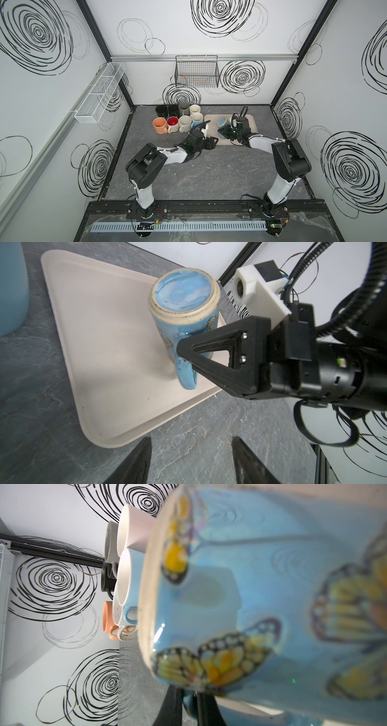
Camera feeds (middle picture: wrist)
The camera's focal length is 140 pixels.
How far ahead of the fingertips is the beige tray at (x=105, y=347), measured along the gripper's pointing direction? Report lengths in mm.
118 mm along the approach axis.
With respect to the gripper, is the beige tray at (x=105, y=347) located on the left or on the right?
Left.
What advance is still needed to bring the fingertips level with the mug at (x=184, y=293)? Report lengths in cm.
Roughly 10.1 cm.
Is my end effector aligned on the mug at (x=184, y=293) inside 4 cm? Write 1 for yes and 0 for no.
0
